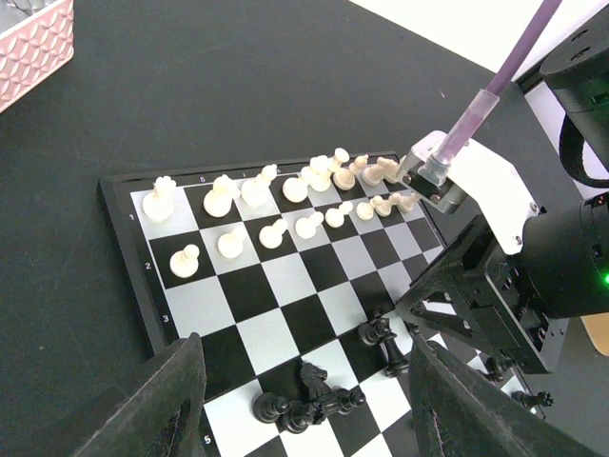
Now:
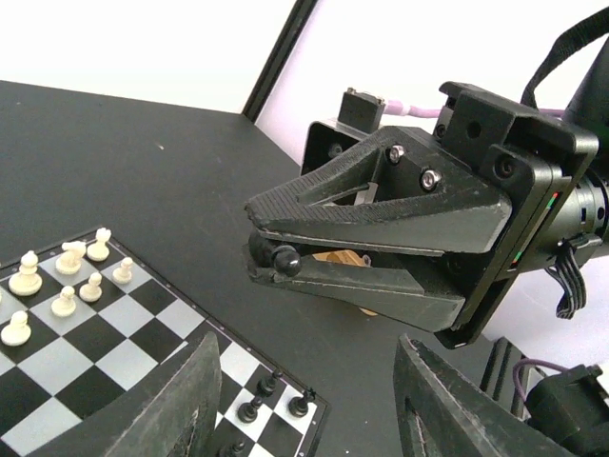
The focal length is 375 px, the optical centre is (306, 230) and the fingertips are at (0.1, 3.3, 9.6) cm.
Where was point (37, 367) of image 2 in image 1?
[342, 252]
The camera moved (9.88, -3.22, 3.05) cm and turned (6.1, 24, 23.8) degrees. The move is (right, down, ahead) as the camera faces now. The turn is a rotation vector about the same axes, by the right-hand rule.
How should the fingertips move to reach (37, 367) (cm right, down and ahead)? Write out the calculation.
In image 1: (342, 252)
Lens distortion: small
Corrected for the turn = (342, 252) rotated by (-6.1, -24, -23.8) degrees = (200, 310)
Shift in x = 200 - 37 = 163 px
Pixels from centre = 200 - 306 = -106 px
Depth = (focal length · move right - pixels from centre · move ahead) / shift = (375 · 9.88 - (-106) · 3.05) / 163 = (3705 - (-323.3)) / 163 = 4028.3 / 163 = 24.7 cm
Right of the camera ≈ -18.0 cm
Down from the camera ≈ 9.2 cm
Offset = (right, down, depth) - fingertips = (-18.0, 9.2, 24.7) - (0.1, 3.3, 9.6) = (-18.1, 5.9, 15.1) cm
Would the fingertips close on that exact spot? no
